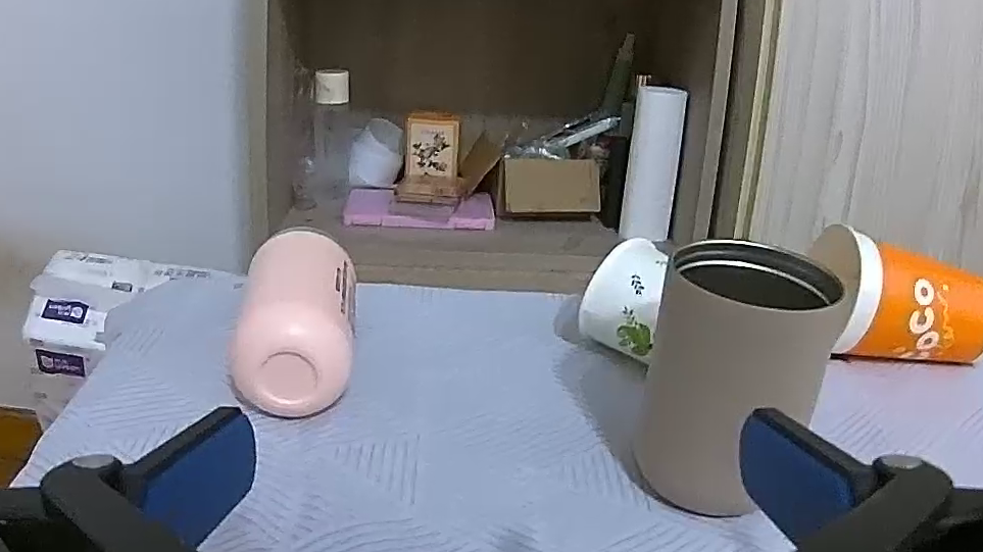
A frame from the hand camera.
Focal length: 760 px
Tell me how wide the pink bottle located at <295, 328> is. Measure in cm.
About 5.4cm
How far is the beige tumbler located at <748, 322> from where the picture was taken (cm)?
About 26.7cm
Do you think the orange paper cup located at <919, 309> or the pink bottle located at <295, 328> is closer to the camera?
The pink bottle
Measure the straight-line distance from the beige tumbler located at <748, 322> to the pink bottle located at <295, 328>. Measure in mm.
About 194mm
